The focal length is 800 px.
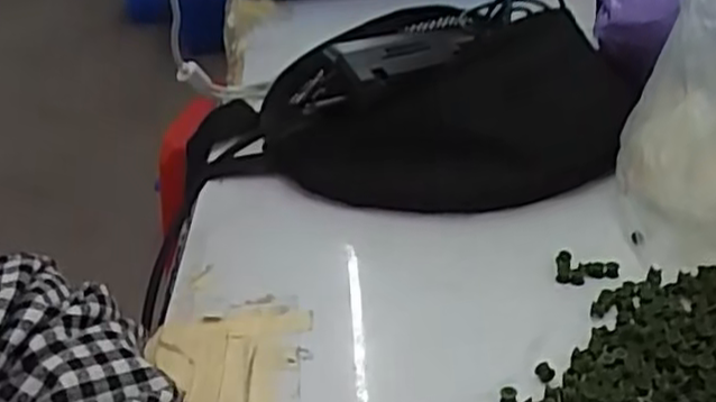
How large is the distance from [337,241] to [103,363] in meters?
0.204

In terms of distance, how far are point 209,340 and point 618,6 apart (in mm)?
388

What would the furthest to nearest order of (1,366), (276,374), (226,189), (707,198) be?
(226,189) → (707,198) → (276,374) → (1,366)

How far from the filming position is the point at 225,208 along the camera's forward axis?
0.500 meters

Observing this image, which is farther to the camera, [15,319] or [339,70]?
[339,70]

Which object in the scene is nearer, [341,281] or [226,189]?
[341,281]

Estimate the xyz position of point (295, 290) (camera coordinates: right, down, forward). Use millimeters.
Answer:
(-33, 48, 426)

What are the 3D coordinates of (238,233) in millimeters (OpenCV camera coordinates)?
(-71, 19, 481)

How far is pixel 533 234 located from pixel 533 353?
11.4 centimetres

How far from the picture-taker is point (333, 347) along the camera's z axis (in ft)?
1.239

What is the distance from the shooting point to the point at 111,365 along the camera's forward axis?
26.6cm

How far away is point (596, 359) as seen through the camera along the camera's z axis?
353 mm

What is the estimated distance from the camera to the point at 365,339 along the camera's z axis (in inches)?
15.01

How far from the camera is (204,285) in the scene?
1.410ft

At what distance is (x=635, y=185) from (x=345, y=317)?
172mm

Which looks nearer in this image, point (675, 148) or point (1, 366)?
point (1, 366)

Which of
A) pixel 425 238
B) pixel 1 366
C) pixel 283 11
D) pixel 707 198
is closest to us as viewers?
pixel 1 366

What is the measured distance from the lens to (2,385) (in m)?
0.262

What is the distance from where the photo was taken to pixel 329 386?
35.8 centimetres

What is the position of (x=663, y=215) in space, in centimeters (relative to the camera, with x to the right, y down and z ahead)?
(16.4, 0.7, 41.7)

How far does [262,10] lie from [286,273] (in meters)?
0.395

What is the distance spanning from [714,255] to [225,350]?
0.257 meters

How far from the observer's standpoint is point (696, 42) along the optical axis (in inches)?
14.77
